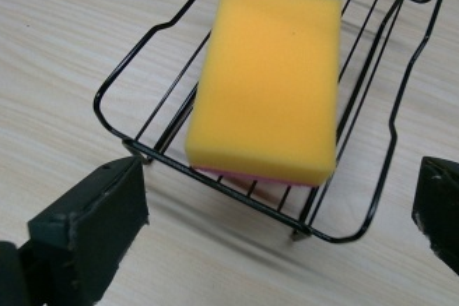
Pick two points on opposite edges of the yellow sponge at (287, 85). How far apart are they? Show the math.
Actual size ~ 6.7 cm
Endpoints: (201, 73), (336, 93)
Size in the image = sqrt((336 - 201)**2 + (93 - 73)**2) = 136 px
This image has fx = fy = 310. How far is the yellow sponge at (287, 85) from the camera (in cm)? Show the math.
Distance = focal length * actual size / size in the image = 310 * 6.7 / 136 = 15.3 cm
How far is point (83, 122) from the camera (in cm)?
21.0
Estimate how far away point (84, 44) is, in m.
0.23
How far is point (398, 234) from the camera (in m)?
0.19
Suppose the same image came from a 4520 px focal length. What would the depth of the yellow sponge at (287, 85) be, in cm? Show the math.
Distance = focal length * actual size / size in the image = 4520 * 6.7 / 136 = 222.7 cm
